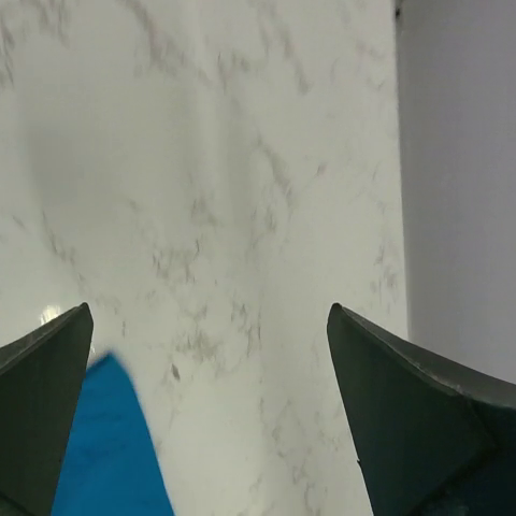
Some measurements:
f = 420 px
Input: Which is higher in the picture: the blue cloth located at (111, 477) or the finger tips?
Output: the finger tips
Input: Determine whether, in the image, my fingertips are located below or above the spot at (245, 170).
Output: below
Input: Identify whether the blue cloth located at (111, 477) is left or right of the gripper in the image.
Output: left
